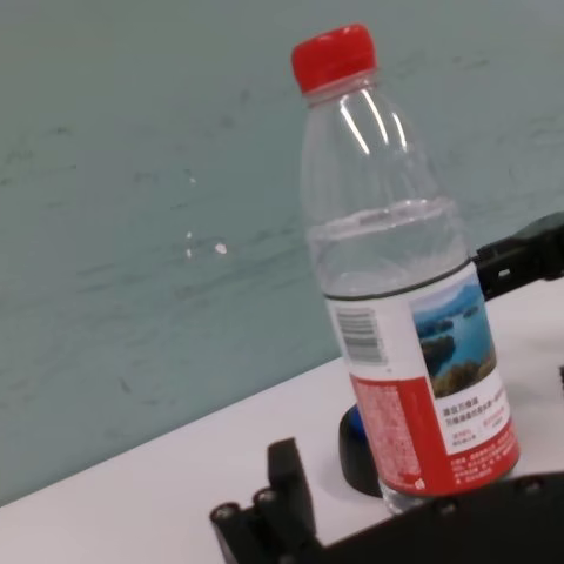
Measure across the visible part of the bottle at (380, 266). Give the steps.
Real span ≈ 6.2 cm
Edge pixels: (319, 285), (465, 240)
Span in pixels = √((465 - 319)² + (285 - 240)²) = 153 px
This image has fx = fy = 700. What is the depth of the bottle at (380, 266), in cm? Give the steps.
Distance = focal length · real span / span in pixels = 700 · 6.2 / 153 = 28.4 cm
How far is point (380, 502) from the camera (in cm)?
37.5
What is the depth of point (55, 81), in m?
0.502
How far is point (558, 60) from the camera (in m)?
0.677
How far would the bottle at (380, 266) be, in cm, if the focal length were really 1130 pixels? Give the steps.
Distance = focal length · real span / span in pixels = 1130 · 6.2 / 153 = 45.8 cm
